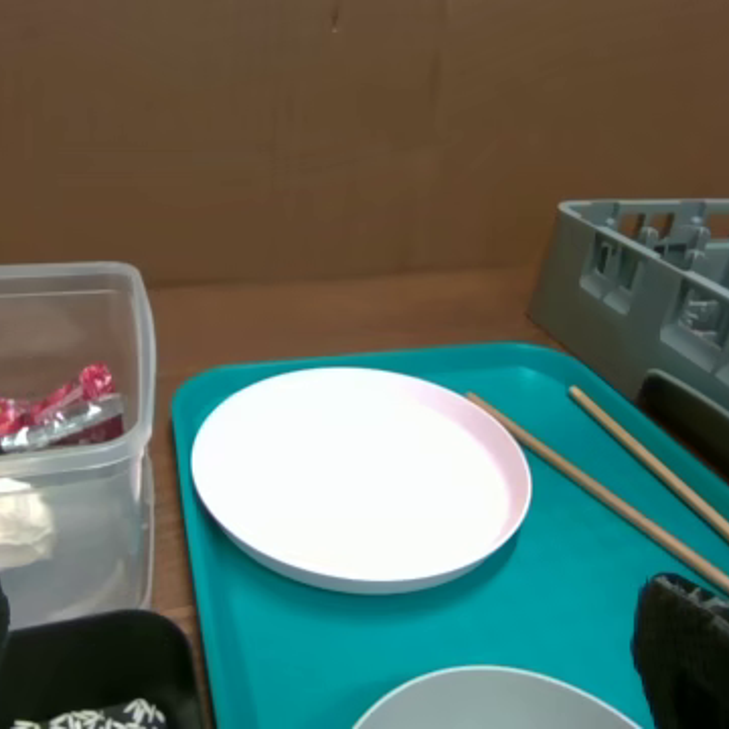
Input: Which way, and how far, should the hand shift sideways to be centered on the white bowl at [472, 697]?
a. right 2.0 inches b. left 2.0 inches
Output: a.
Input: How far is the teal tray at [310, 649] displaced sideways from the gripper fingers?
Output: left 0.2 inches
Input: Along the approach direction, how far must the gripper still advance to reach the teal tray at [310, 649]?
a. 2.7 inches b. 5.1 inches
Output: b.
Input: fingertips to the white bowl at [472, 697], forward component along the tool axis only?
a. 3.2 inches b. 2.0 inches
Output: a.
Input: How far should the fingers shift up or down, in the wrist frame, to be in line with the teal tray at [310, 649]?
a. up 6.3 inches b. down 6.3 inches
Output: b.
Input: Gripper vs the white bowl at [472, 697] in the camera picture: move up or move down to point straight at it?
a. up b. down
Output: b.
